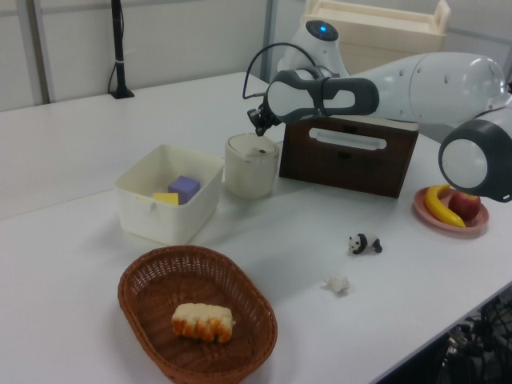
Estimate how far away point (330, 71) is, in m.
0.949
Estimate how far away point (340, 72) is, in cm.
95.7
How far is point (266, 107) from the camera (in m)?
1.129
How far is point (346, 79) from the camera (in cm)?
81.4
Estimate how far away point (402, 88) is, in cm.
75.7
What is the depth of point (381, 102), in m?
0.784
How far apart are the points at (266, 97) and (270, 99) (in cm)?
18.5
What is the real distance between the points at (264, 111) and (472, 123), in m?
0.564
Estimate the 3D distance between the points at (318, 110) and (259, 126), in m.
0.344
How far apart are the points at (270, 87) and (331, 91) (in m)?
0.150
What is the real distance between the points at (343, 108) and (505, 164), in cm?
28.6
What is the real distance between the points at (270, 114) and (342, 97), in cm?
35.6
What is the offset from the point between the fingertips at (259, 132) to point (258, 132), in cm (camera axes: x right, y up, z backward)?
-0.2, -0.2, 1.7
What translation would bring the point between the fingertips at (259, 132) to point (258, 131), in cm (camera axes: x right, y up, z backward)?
-0.2, 0.0, 2.0
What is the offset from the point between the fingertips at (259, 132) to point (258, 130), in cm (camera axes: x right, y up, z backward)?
-0.4, 0.1, 2.3
